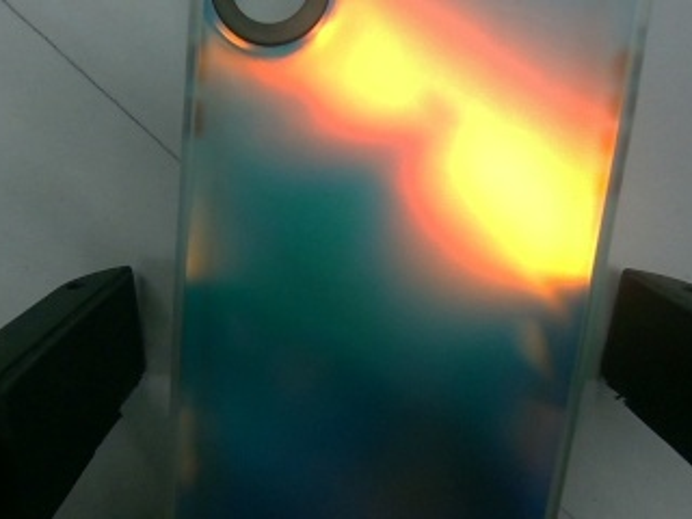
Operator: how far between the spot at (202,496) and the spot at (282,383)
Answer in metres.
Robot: 0.027 m
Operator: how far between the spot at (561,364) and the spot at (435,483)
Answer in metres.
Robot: 0.031 m
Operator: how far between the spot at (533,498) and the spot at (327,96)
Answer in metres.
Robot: 0.081 m
